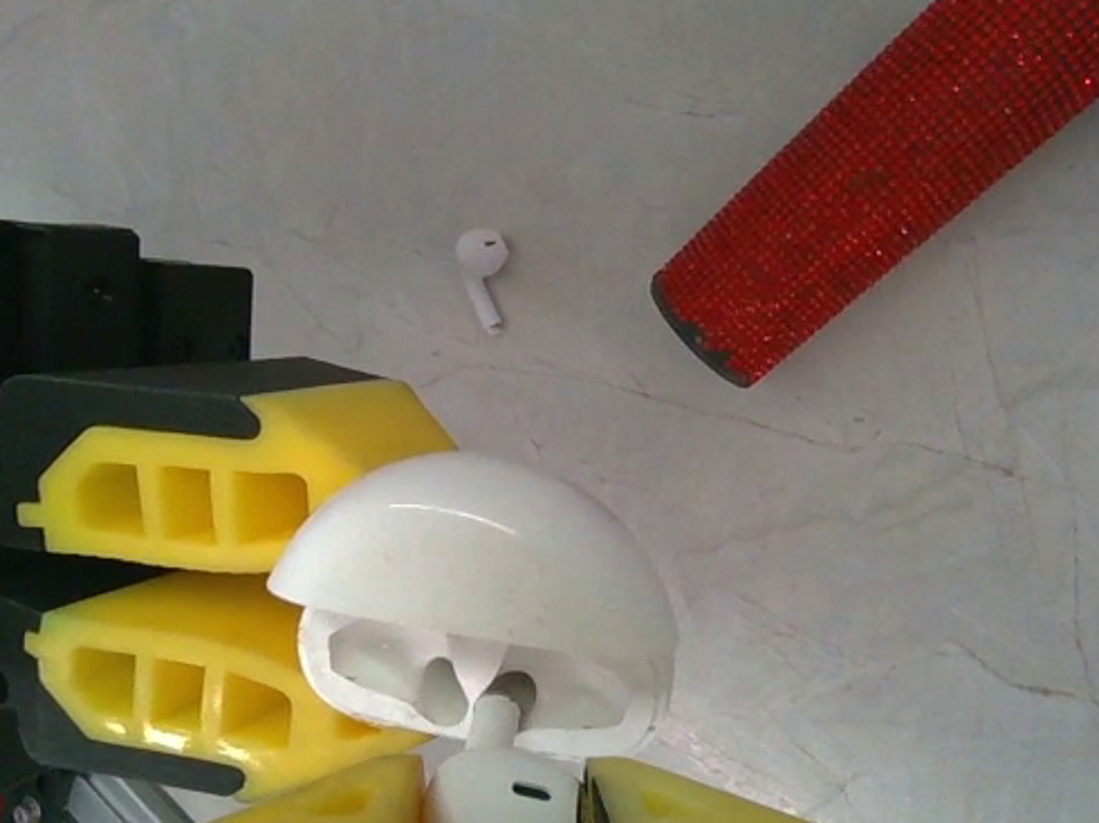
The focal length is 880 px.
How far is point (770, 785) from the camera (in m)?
0.249
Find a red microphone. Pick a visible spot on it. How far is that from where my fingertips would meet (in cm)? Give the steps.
Where the fingertips would meet: at (503, 803), depth ≈ 9.3 cm
Red microphone: at (904, 144), depth ≈ 18.9 cm
Forward = object depth − fingertip depth = 18.9 − 9.3 = 9.6 cm
Right of the fingertips ≈ 8.8 cm
Down from the fingertips ≈ -10.6 cm
Straight-line distance = √(forward² + right² + down²) = √(9.6² + 8.8² + (-10.6)²) = 16.8 cm
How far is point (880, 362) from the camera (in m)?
0.228
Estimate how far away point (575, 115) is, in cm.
26.8
